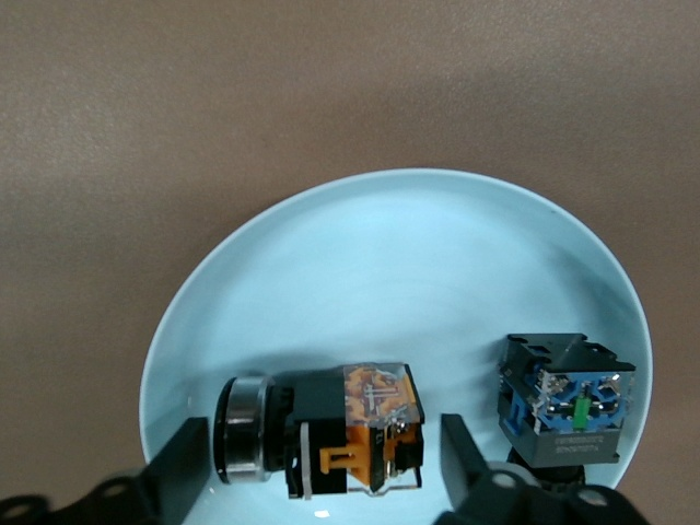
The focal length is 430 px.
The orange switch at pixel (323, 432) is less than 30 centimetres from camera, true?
yes
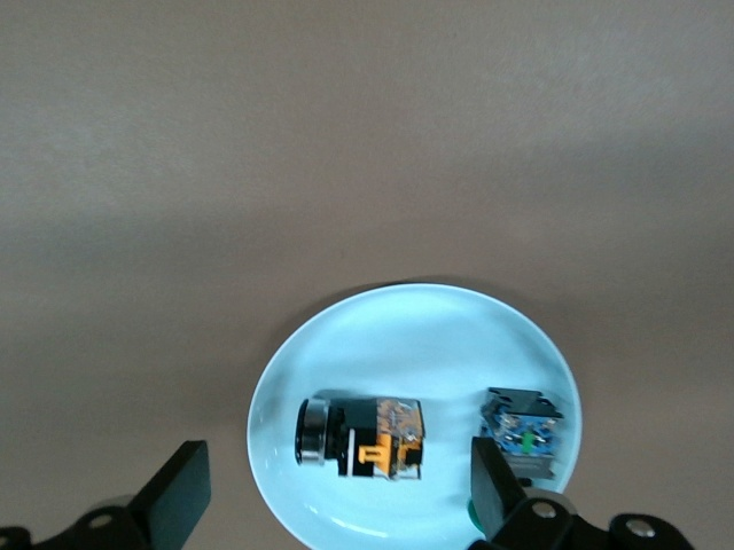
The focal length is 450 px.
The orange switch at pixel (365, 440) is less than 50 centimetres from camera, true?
yes
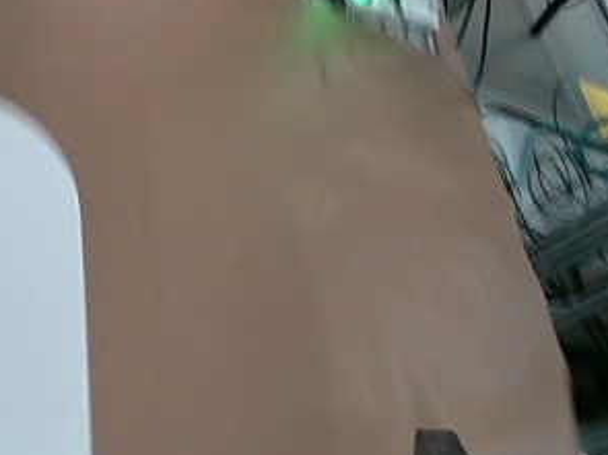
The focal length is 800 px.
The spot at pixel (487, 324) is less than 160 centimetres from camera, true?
yes
